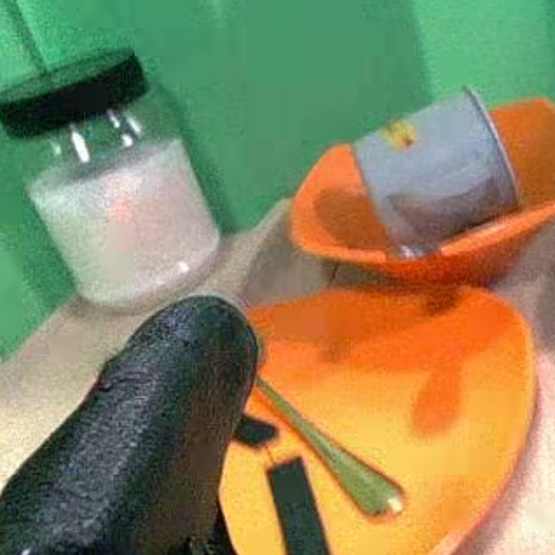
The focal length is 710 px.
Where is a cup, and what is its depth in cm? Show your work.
Location: (437, 173)
Opposite edges: (374, 205), (502, 143)
Apparent size = sqrt((502 - 374)**2 + (205 - 143)**2) = 142 px
Physical size ~ 7.5 cm
Depth = focal length * physical size / apparent size = 710 * 7.5 / 142 = 37.5 cm
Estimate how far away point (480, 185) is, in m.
0.376
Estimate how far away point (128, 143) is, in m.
0.452
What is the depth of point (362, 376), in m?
0.347
